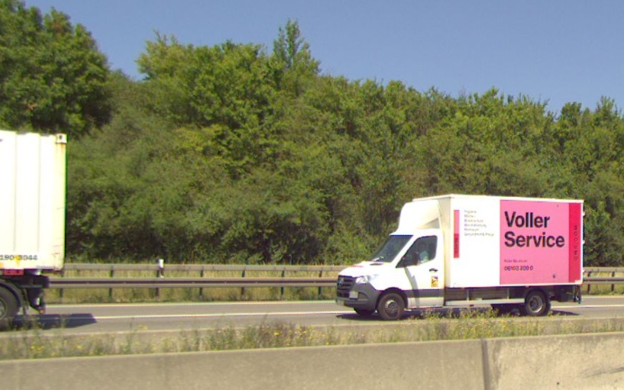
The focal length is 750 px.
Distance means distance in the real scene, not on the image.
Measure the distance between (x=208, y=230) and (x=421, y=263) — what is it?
18582mm

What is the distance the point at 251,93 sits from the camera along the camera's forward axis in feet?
142

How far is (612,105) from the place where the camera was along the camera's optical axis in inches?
2012

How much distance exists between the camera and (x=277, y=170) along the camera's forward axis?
128ft

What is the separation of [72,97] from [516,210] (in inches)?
1114

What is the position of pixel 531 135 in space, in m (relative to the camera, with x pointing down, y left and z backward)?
(-3.81, -14.14, -47.60)

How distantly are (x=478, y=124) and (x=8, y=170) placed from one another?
3452cm

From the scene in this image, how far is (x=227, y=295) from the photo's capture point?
25.4 m

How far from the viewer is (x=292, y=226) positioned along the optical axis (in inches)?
1440

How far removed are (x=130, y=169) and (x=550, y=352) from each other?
3282 centimetres

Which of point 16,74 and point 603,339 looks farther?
point 16,74

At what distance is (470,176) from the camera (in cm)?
4162

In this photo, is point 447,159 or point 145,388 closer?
point 145,388

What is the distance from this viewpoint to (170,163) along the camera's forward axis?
37.7m

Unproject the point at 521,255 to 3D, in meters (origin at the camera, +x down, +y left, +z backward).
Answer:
(1.54, -5.60, -19.68)

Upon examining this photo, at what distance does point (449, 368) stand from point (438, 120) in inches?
1777

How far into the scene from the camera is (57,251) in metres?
16.6

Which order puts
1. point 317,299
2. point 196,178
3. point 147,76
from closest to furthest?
point 317,299
point 196,178
point 147,76

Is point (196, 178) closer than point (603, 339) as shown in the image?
No

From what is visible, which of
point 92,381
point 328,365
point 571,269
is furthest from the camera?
point 571,269

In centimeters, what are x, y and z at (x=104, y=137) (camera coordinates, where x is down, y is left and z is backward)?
(-249, 945, -3868)

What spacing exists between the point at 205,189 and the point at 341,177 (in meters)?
11.8

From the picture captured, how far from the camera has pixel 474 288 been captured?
786 inches
